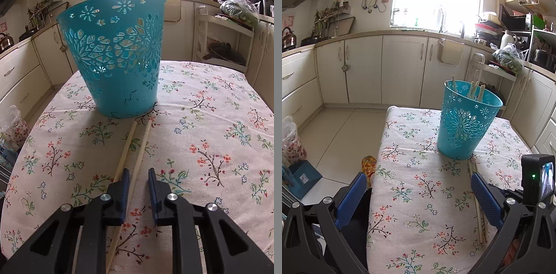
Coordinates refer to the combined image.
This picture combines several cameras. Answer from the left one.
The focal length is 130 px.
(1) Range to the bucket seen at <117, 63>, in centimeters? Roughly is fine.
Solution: Approximately 11 centimeters.
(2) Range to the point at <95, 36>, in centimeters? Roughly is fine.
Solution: Approximately 9 centimeters.
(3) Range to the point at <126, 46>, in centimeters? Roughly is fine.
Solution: Approximately 10 centimeters.
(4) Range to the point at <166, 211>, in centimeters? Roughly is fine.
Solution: Approximately 7 centimeters.
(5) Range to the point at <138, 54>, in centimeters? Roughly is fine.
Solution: Approximately 11 centimeters.
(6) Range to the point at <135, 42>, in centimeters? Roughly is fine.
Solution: Approximately 10 centimeters.
